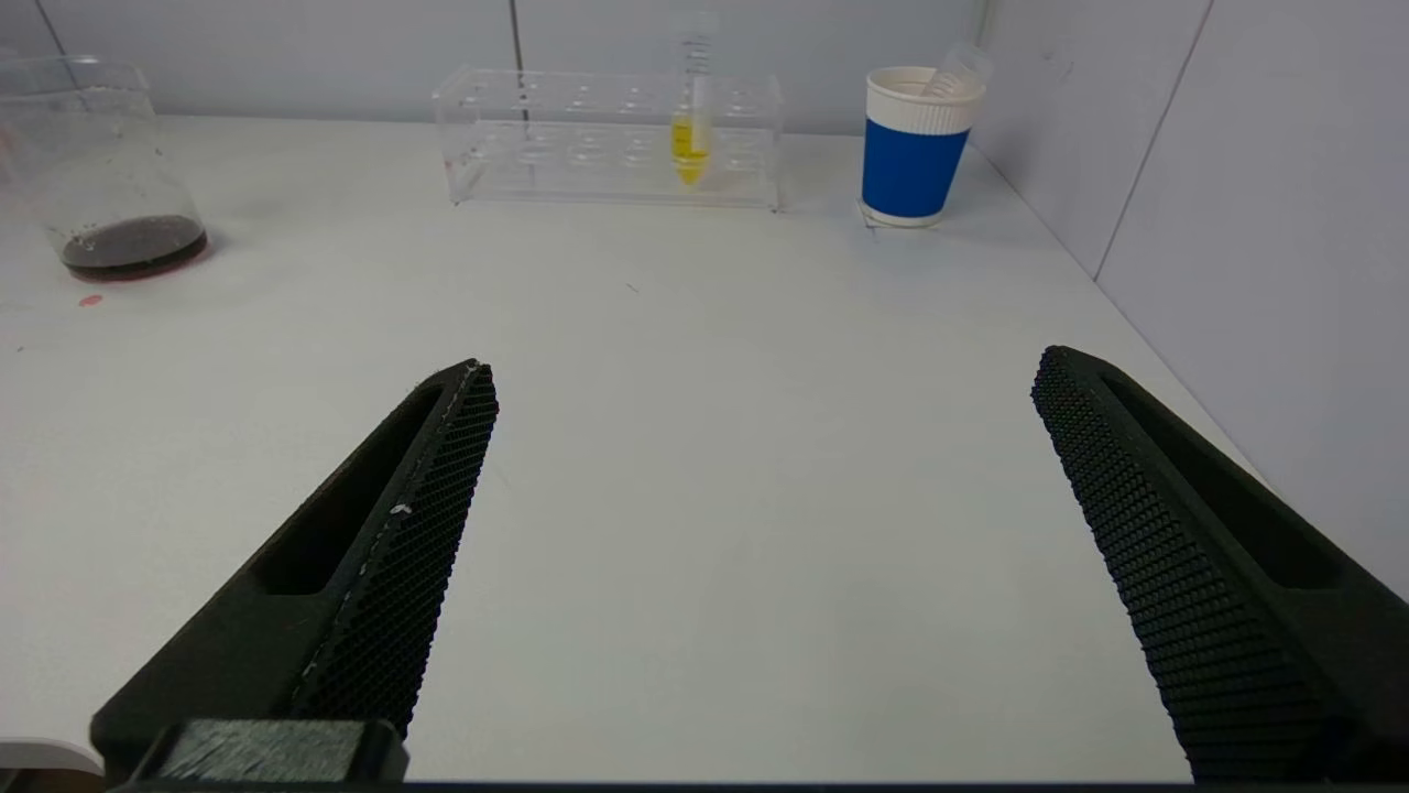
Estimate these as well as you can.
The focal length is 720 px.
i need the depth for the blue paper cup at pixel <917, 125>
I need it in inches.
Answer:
17.9 inches from the camera.
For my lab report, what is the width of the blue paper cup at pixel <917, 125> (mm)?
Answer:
Around 65 millimeters across.
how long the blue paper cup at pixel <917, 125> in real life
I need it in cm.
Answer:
It measures roughly 11.2 centimeters.
